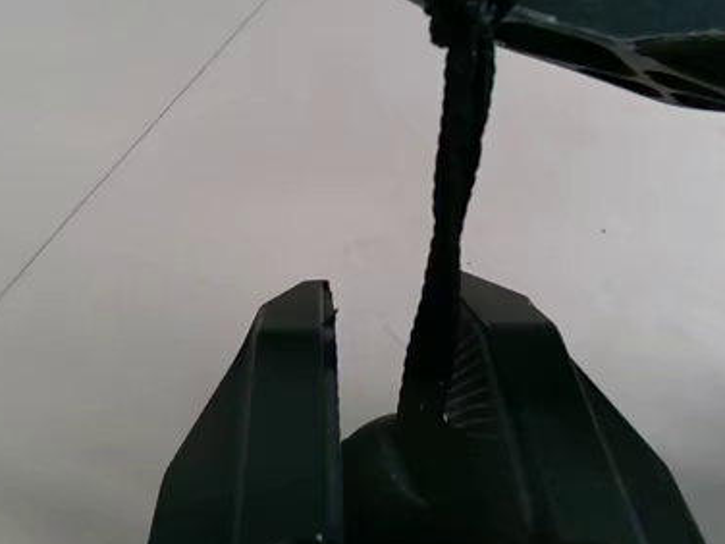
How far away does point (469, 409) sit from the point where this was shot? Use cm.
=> Around 7.9 cm.
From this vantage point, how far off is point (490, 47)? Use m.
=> 0.067 m, roughly.
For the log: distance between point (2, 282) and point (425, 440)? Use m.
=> Somewhere around 0.226 m.
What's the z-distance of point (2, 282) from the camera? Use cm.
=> The depth is 26.0 cm.
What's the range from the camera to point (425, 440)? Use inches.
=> Looks like 3.1 in.
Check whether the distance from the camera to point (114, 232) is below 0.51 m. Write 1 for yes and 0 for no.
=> 1
